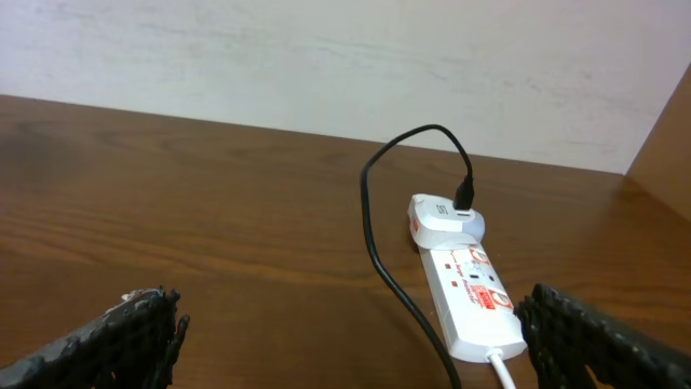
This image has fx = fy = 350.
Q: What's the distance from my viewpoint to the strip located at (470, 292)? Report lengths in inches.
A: It's 11.8 in away.
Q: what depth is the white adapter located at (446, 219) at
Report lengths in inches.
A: It's about 13.3 in away.
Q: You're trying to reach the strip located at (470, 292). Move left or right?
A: My answer: right.
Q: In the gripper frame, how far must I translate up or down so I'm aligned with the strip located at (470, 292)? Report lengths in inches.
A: You'd move 5.2 in down.
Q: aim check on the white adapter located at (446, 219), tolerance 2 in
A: no
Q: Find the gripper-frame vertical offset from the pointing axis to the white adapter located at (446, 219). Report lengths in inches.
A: Move 3.7 in down.
